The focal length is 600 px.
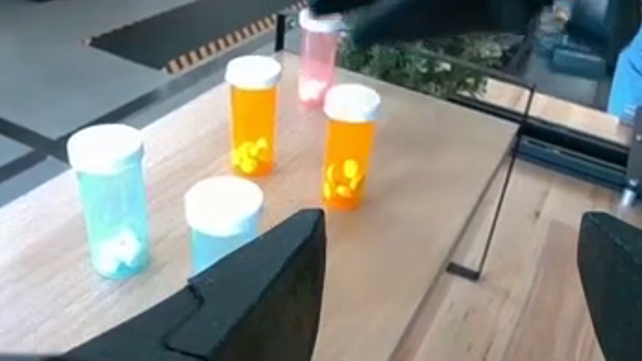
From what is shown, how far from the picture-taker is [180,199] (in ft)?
1.05

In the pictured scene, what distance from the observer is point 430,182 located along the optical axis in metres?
0.34

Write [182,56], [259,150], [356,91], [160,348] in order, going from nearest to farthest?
[160,348] → [356,91] → [259,150] → [182,56]

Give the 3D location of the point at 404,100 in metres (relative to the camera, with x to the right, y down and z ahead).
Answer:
(0.061, -0.058, 0.427)

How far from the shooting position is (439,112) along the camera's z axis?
0.42 metres

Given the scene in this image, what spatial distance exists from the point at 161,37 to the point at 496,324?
267.5 cm

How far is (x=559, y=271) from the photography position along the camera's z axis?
50.7 centimetres

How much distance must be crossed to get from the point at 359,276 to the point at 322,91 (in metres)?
0.17

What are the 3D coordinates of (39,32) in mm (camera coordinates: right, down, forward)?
(-1230, -662, 2805)

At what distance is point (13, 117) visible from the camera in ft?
7.30

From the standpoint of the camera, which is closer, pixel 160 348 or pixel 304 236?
pixel 160 348

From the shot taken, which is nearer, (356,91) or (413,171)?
(356,91)

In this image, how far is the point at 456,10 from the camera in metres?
0.27

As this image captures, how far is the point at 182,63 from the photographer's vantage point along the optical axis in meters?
2.67

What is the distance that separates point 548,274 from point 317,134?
256 millimetres

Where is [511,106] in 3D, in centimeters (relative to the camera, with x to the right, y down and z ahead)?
(24.2, -9.4, 73.2)

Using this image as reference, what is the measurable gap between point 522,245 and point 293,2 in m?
3.10

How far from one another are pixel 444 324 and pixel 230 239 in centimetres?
28.1

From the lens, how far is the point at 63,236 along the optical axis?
295mm

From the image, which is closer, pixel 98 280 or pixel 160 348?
pixel 160 348

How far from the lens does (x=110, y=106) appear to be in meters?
2.35

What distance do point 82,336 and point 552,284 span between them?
37.8cm

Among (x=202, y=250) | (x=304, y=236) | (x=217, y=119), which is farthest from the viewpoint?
(x=217, y=119)
